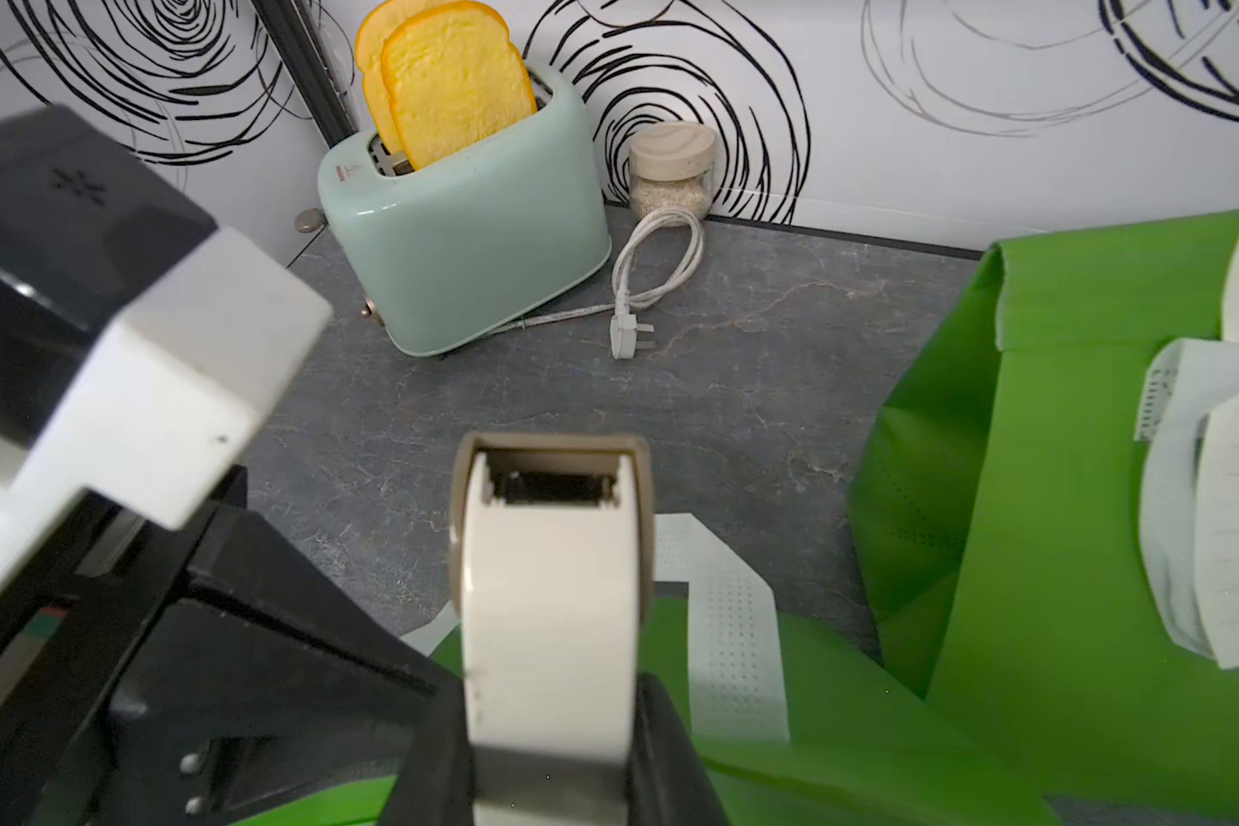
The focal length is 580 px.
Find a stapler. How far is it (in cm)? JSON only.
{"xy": [550, 573], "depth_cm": 7.1}
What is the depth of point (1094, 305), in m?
0.186
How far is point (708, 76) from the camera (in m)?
0.524
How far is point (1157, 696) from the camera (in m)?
0.217
